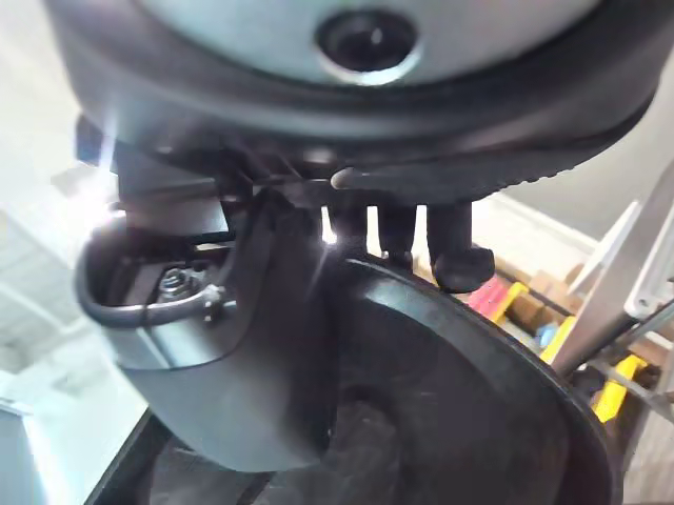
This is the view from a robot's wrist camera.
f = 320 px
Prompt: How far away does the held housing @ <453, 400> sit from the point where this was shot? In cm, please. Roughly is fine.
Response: 13 centimetres.

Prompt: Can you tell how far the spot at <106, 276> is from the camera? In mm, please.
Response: 69 millimetres.

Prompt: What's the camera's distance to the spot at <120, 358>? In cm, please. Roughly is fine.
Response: 7 centimetres.

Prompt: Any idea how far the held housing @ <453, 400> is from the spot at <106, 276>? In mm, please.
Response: 128 millimetres.

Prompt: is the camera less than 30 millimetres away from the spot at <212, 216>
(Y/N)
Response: N.

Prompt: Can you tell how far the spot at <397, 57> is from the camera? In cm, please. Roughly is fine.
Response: 5 centimetres.

